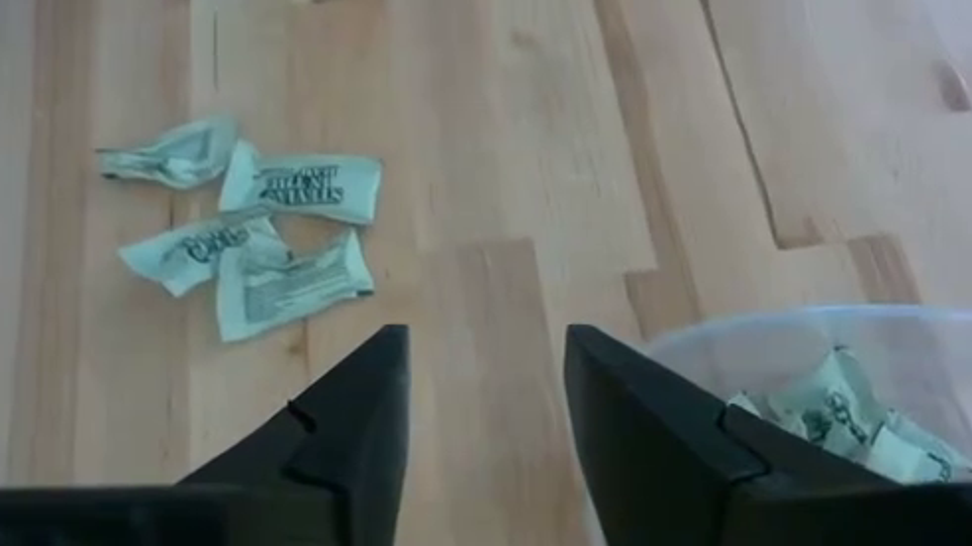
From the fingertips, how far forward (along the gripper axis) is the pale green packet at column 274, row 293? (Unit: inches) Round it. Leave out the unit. 5
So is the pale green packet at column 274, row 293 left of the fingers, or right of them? left
